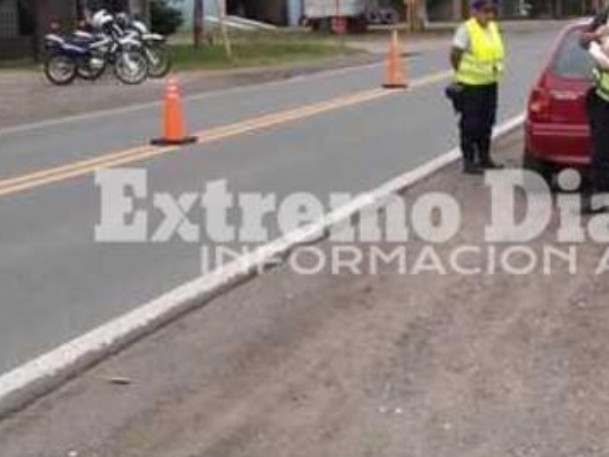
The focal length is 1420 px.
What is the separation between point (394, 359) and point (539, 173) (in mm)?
5499

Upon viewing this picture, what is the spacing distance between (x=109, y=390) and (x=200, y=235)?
3.84 meters

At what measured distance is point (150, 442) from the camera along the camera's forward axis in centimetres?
549

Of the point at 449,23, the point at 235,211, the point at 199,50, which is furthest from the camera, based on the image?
the point at 449,23

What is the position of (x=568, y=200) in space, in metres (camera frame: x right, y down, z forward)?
(2.09, -0.22, 11.14)

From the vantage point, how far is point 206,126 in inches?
706

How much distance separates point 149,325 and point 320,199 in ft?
14.2

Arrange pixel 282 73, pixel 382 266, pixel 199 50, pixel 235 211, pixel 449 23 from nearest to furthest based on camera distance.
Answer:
pixel 382 266 → pixel 235 211 → pixel 282 73 → pixel 199 50 → pixel 449 23

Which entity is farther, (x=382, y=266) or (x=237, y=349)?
(x=382, y=266)

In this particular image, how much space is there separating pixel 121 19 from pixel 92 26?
2.99ft

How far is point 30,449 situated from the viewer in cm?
547

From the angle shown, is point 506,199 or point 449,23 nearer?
point 506,199

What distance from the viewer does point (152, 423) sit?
5.73 m

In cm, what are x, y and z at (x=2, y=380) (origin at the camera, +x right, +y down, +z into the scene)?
(-133, 67, 644)

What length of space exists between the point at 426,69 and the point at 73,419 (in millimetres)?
25319

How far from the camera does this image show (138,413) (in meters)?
5.88

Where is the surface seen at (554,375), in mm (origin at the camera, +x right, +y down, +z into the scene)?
(1111, 653, 6249)

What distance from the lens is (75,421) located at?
19.0ft

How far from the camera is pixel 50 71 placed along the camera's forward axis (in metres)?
28.0

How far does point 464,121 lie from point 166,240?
3.80 m

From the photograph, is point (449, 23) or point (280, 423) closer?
point (280, 423)

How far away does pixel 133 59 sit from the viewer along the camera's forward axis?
28097 millimetres

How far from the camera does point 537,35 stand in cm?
5173
